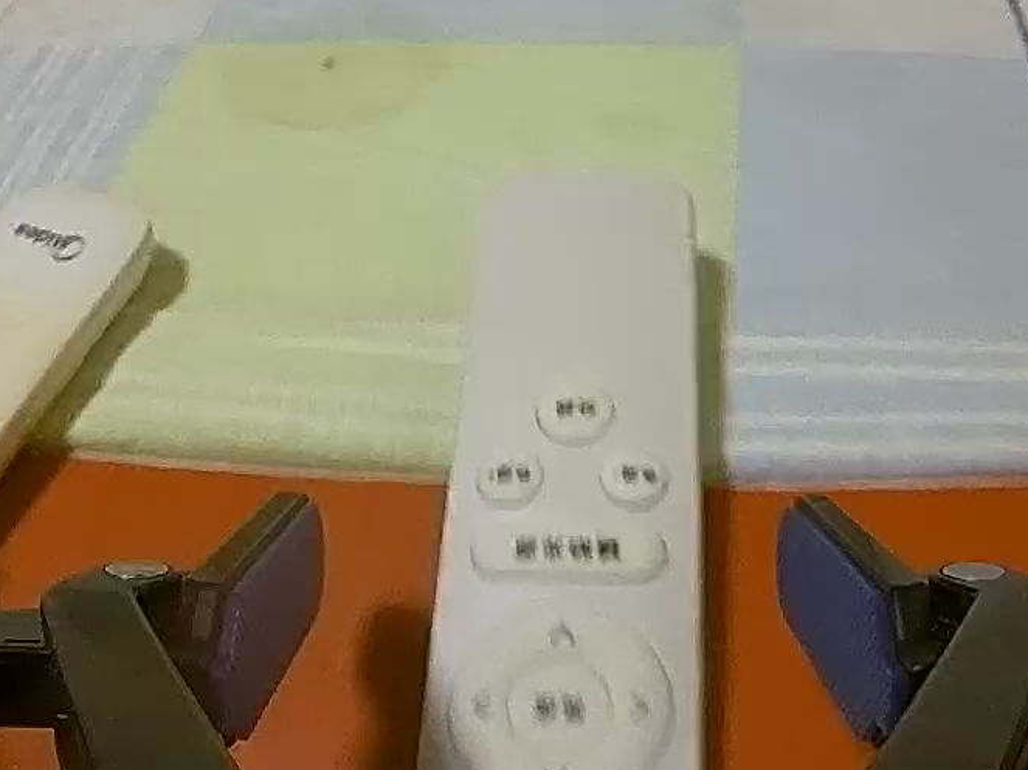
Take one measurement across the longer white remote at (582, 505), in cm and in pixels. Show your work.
Real size ≈ 3.7 cm
Endpoints: (445, 501), (705, 509)
Apparent size = √((705 − 445)² + (509 − 501)²) = 260 px
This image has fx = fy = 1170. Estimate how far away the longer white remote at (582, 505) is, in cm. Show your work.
Distance = focal length × real size ÷ apparent size = 1170 × 3.7 ÷ 260 = 16.6 cm
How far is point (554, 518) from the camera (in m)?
0.160
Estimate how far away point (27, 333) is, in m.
0.218
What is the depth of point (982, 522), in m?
0.183
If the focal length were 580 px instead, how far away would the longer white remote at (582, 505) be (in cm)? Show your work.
Distance = focal length × real size ÷ apparent size = 580 × 3.7 ÷ 260 = 8.3 cm
